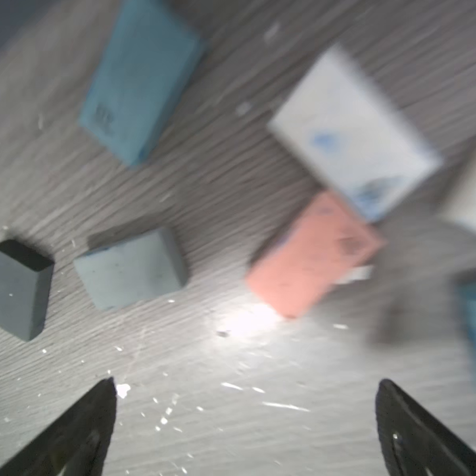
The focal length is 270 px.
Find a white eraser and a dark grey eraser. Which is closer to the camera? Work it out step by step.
White eraser: pixel (339, 124), depth ≈ 7.6 cm
Dark grey eraser: pixel (22, 270), depth ≈ 12.3 cm
Depths: 7.6 < 12.3
Closer: white eraser
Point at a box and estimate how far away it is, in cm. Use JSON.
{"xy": [154, 52], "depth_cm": 7.8}
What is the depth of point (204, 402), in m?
0.138
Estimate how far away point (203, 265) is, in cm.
11.0
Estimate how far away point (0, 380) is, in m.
0.168
